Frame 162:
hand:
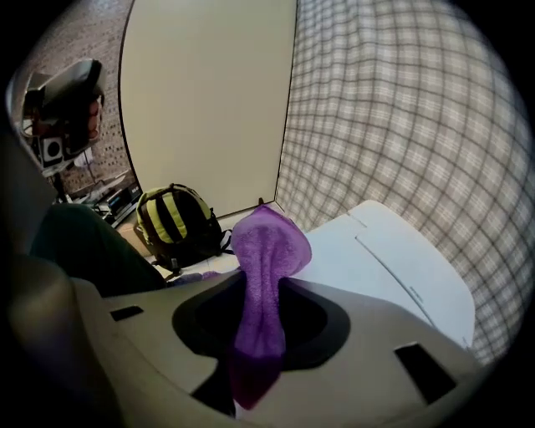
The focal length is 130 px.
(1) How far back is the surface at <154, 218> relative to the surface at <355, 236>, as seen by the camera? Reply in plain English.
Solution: Looks like 192 mm.
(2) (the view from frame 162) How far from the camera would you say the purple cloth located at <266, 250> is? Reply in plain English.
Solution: Close to 107 mm.
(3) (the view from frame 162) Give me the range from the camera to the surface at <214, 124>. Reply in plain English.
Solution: Roughly 539 mm.
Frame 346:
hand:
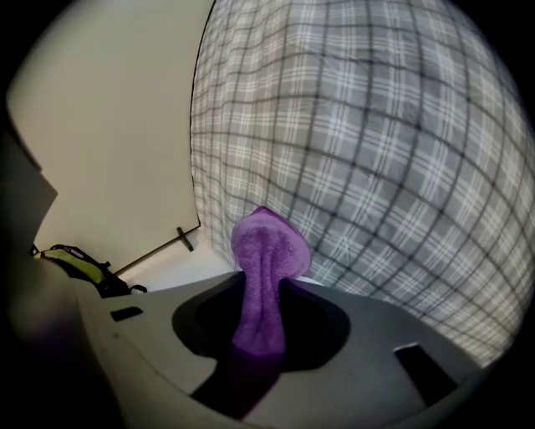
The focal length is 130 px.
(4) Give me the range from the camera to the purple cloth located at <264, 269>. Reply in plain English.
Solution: Its depth is about 100 mm.
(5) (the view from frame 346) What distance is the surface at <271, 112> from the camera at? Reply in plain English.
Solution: Roughly 214 mm.
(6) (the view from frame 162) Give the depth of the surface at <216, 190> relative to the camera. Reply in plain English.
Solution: The depth is 753 mm.
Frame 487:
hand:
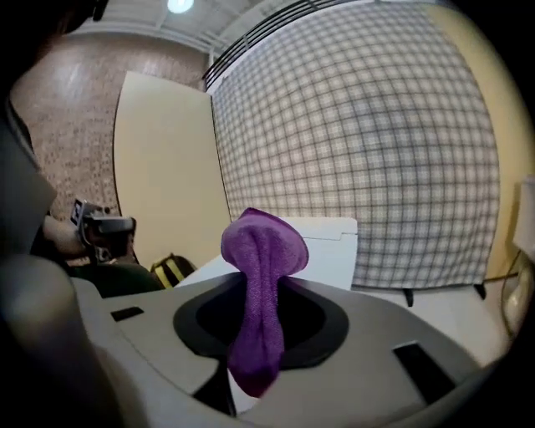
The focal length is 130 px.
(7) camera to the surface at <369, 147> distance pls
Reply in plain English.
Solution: The depth is 432 mm.
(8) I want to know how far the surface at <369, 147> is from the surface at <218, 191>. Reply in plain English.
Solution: They're about 1167 mm apart.
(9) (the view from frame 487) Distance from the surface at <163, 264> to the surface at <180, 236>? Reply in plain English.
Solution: Around 344 mm, point to point.
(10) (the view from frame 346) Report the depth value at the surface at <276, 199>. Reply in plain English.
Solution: Its depth is about 271 mm.
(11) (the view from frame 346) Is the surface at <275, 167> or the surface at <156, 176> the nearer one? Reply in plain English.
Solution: Going with the surface at <275, 167>.
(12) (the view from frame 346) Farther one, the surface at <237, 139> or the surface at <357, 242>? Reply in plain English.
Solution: Probably the surface at <237, 139>.
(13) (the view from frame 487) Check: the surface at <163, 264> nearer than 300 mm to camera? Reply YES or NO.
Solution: NO
